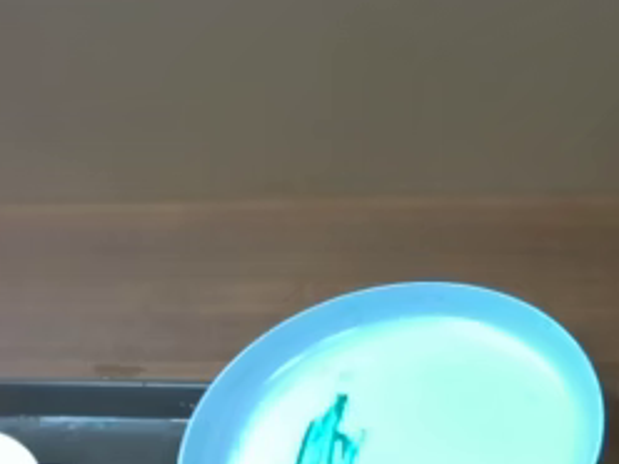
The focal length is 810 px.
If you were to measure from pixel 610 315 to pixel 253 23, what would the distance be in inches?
13.41

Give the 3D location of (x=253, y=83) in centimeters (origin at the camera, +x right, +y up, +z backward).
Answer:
(-4.0, 11.5, -64.1)

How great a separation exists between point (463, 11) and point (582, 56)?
3.52 inches

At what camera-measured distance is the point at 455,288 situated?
412mm

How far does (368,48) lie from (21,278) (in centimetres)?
30.2

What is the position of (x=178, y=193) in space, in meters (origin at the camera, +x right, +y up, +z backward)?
(-0.106, 0.033, -0.719)

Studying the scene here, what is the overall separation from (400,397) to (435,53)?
0.286 meters

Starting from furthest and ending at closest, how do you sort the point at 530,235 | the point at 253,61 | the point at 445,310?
the point at 253,61, the point at 530,235, the point at 445,310

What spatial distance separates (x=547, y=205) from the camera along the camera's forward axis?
0.577 m

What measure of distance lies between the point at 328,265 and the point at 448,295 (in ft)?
0.523

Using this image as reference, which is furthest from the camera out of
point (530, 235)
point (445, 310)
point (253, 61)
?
point (253, 61)

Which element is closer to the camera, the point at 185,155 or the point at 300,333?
the point at 300,333

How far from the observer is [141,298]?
0.575 meters

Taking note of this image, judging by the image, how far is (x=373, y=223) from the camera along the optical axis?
1.998 feet

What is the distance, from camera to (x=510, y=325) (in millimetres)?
388

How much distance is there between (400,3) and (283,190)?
190 mm

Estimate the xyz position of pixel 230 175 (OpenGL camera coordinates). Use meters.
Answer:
(-0.060, 0.047, -0.691)

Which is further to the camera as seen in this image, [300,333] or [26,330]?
[26,330]

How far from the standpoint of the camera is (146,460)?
1.348ft

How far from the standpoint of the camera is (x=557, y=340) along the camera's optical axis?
0.362 metres

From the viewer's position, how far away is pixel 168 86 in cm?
67.0

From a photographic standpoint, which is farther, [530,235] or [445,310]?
[530,235]

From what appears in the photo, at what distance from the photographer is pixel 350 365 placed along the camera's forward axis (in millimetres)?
408
